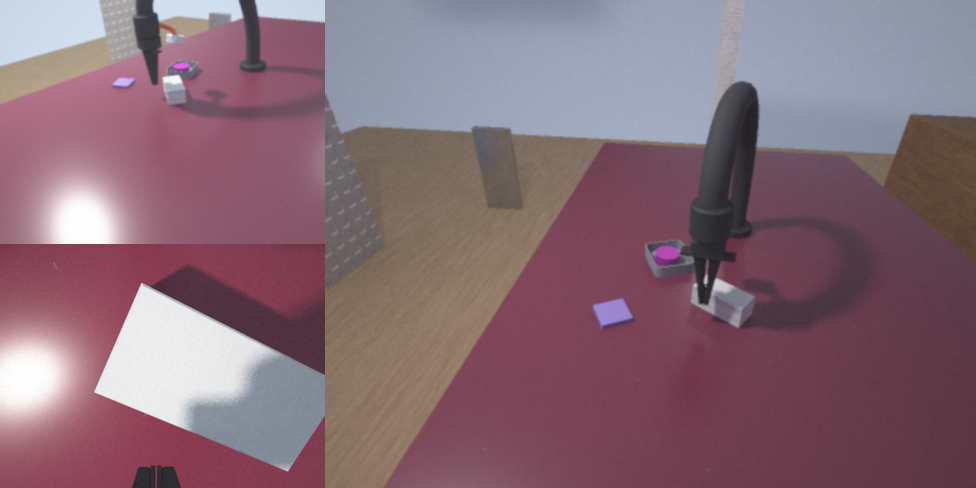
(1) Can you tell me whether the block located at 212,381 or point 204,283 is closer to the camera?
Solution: the block located at 212,381
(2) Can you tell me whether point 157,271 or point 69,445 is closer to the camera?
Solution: point 157,271
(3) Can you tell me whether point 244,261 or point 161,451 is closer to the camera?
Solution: point 244,261
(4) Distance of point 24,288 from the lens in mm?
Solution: 134 millimetres
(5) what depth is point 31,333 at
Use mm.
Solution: 140 millimetres
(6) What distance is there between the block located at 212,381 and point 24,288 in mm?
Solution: 117 millimetres
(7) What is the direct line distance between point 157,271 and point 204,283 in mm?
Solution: 29 millimetres
